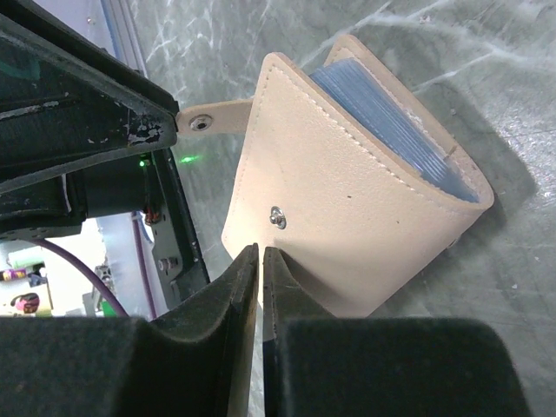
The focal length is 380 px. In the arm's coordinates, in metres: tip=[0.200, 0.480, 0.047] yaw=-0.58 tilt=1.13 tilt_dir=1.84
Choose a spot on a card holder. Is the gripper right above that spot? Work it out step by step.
Card holder: pixel (334, 201)
Spot straight below the gripper: (321, 241)
Error right in the picture ≈ 0.039 m
Error up in the picture ≈ 0.028 m
Picture right, in the arm's axes = (cos(yaw), sin(yaw)) = (cos(-0.58), sin(-0.58)) = (0.836, -0.548)
Picture up, in the arm's axes = (-sin(yaw), cos(yaw)) = (0.548, 0.836)
Move = error right × picture right + error up × picture up = 0.039 × (0.836, -0.548) + 0.028 × (0.548, 0.836) = (0.048, 0.002) m
Target = tip + move = (0.200, 0.480) + (0.048, 0.002) = (0.248, 0.482) m
Distance to move = √(0.048² + 0.002²) = 0.048 m
Lined up (within 0.02 m)? 0.048 ≥ 0.02, so no
